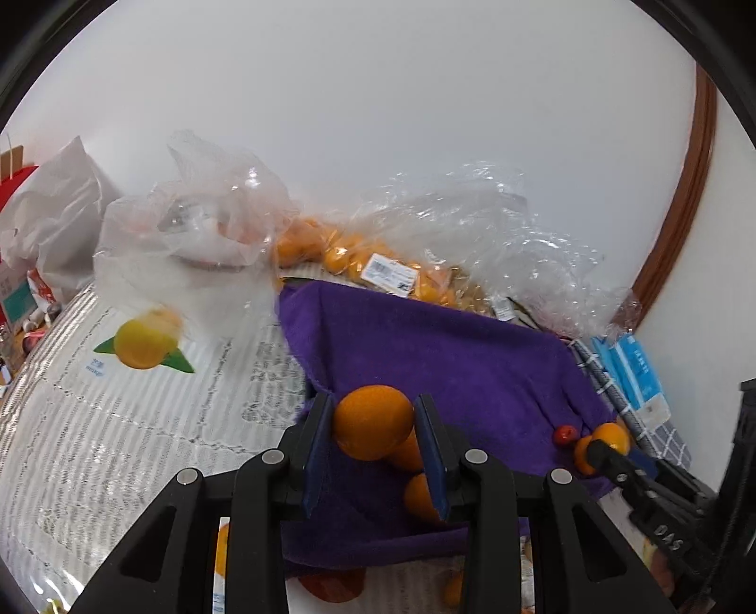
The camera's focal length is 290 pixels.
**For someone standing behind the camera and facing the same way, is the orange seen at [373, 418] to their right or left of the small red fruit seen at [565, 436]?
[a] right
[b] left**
[b] left

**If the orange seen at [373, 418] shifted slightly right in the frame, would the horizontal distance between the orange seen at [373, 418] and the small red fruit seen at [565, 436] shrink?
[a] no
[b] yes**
[b] yes

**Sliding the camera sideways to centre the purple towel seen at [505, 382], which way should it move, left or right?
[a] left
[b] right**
[b] right

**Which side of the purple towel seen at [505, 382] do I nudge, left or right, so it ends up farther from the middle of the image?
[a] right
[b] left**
[b] left

